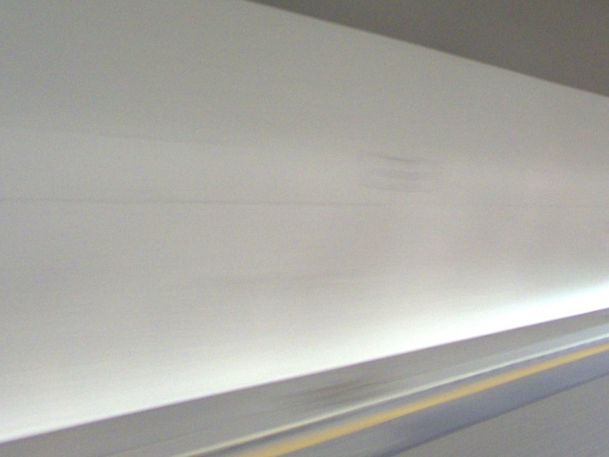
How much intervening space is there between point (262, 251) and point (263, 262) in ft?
0.29

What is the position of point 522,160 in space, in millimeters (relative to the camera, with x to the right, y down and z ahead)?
(2742, -820, 7119)

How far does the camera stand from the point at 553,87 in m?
7.16

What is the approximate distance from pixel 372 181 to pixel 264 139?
1.24 m

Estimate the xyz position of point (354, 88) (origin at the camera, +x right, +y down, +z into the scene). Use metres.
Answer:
(0.48, -1.28, 5.57)

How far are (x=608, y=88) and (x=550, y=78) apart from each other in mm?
1473

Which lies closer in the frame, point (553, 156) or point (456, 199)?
point (456, 199)

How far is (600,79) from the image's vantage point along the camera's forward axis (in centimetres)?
769

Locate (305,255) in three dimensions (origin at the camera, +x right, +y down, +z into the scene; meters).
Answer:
(0.02, 0.22, 5.26)

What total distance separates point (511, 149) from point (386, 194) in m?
2.11

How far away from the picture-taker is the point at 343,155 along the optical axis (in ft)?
18.4

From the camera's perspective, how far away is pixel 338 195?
555 centimetres

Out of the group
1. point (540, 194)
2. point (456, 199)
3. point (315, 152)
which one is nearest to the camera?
point (315, 152)

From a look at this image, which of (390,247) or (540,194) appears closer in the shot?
(390,247)

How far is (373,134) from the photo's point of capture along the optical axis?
5740 mm

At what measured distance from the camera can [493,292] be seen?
257 inches

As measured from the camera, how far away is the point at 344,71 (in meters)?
5.43

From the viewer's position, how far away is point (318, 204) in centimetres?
541

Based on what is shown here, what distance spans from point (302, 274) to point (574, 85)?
15.7 feet

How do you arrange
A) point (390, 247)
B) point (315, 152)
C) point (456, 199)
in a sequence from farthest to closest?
point (456, 199), point (390, 247), point (315, 152)

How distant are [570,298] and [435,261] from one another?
243 cm

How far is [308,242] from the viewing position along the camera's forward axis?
5.29m
